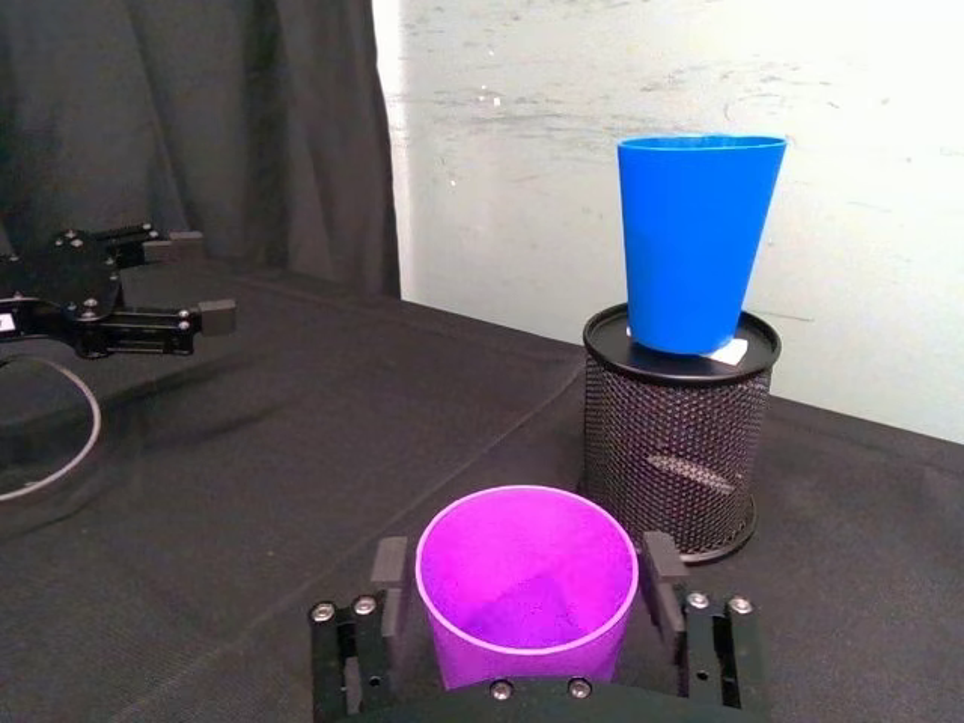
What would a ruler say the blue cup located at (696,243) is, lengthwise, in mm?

96

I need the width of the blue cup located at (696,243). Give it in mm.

51

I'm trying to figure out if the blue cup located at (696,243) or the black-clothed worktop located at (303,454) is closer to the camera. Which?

blue cup

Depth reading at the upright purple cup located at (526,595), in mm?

174

